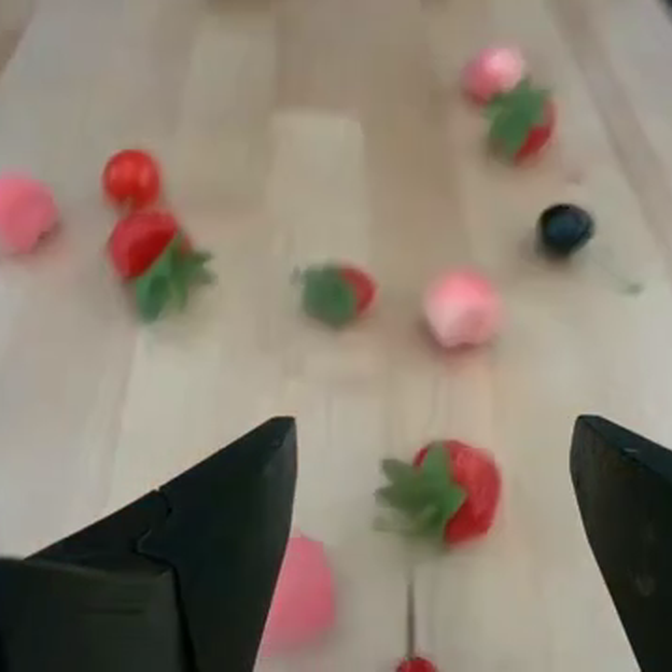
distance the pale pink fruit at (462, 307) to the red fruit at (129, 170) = 15.1 cm
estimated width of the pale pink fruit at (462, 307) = 2.9 cm
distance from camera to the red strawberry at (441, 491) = 18.3 cm
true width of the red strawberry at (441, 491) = 3.7 cm
